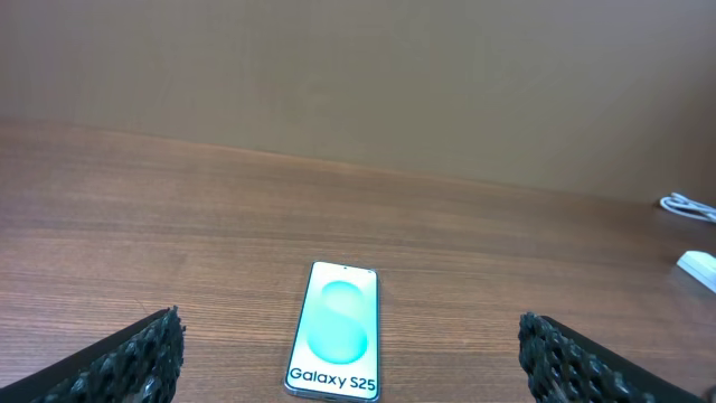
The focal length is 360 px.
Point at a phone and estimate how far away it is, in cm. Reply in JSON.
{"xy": [331, 373], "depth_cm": 27.2}
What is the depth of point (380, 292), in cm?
36.9
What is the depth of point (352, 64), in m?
0.55
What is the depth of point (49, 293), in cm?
28.9
